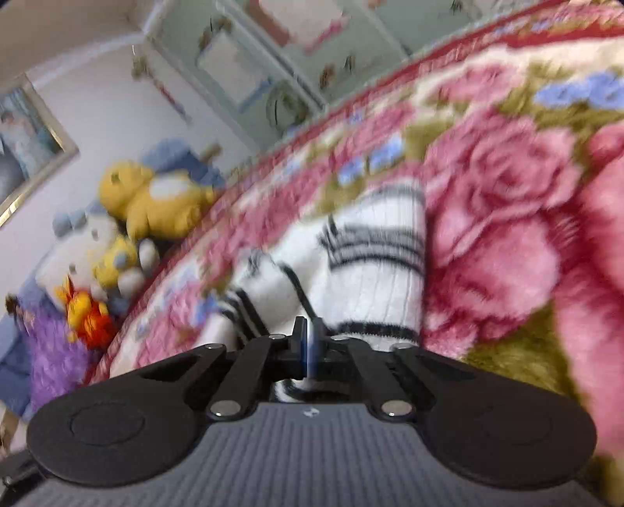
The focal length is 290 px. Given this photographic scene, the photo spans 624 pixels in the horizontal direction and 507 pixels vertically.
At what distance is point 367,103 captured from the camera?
60.6 cm

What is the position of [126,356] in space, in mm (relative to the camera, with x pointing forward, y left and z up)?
(551, 438, -239)

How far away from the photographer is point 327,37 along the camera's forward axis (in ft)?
5.116

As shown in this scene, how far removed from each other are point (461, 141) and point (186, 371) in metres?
0.259

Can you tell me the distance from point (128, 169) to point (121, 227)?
0.310 m

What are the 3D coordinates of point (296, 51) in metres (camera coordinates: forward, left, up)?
(1.695, 0.116, 1.440)

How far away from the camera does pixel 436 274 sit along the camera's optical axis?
0.485ft

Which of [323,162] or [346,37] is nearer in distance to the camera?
[323,162]

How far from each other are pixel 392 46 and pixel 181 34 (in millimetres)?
1714

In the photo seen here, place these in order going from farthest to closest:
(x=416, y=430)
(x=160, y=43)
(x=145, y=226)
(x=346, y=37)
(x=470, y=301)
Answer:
1. (x=160, y=43)
2. (x=346, y=37)
3. (x=145, y=226)
4. (x=470, y=301)
5. (x=416, y=430)

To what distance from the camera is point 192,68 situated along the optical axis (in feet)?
6.456

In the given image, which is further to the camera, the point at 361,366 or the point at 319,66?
the point at 319,66

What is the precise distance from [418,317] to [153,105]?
93.98 inches

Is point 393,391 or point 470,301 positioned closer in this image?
point 393,391

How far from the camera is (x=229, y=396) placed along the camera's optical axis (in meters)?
0.061

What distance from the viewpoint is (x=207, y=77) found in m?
2.009

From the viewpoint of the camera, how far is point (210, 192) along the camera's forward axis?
4.655 ft

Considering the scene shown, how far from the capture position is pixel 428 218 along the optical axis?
187mm

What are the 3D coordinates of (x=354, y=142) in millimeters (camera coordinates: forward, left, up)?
(434, -65, 177)

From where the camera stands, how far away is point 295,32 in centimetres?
158.4

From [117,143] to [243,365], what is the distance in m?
2.082

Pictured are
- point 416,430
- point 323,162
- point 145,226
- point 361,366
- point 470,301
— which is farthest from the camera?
point 145,226

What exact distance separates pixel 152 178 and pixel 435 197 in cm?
148.4
